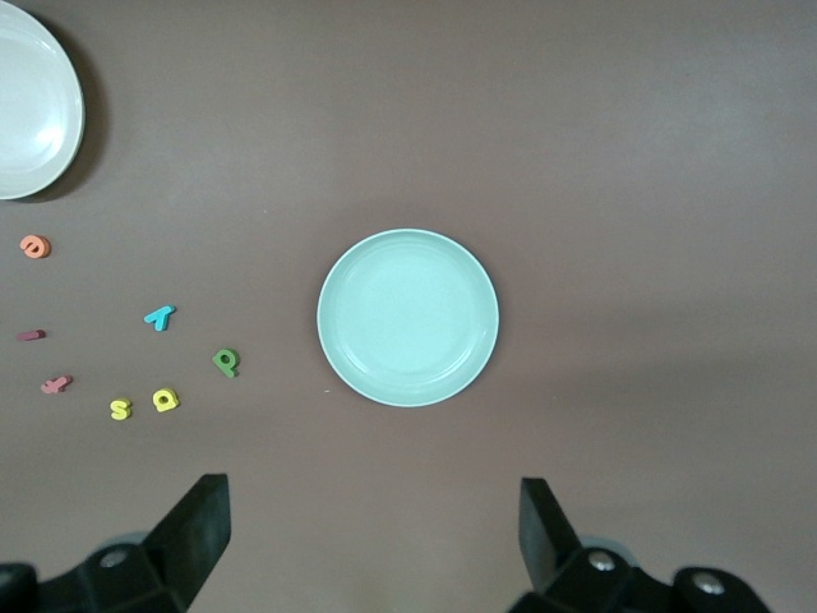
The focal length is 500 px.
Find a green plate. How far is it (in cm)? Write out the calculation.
Pixel: (409, 317)
Edge pixels: (317, 317), (499, 317)
Size in pixels = 499 − 317 = 182 px
Real size ≈ 20.0 cm
Distance from the camera = focal length × real size / size in pixels = 500 × 20.0 / 182 = 54.9 cm
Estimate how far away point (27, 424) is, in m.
0.60
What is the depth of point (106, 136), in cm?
53.6
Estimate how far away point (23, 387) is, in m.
0.59
